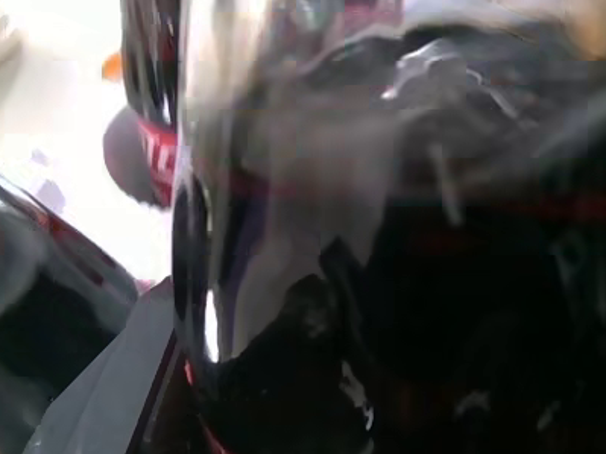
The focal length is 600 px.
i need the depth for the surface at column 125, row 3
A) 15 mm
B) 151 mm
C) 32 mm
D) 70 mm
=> B) 151 mm
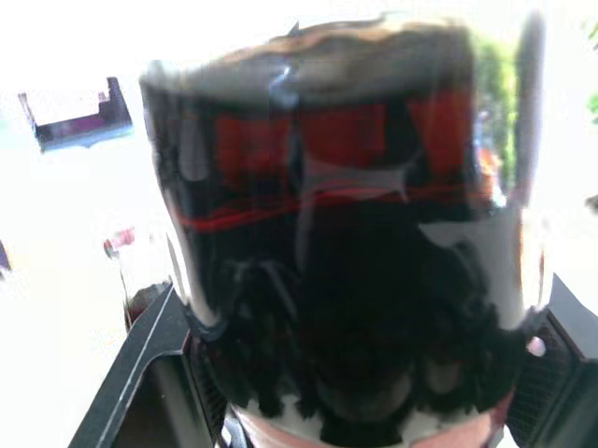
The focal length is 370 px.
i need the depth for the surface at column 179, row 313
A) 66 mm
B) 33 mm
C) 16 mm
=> A) 66 mm
